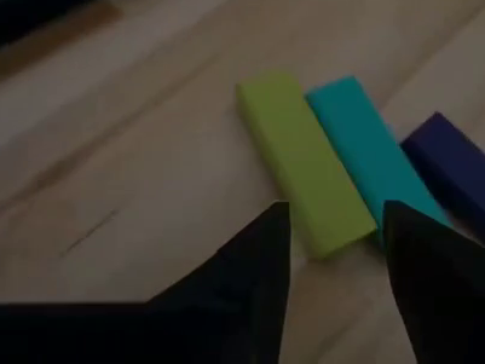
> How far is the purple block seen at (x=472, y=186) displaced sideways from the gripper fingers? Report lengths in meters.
Right by 0.056 meters
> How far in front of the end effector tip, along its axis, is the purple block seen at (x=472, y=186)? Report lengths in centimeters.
Approximately 4.1 centimeters
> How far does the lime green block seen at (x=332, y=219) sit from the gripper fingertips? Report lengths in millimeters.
Approximately 30 millimeters
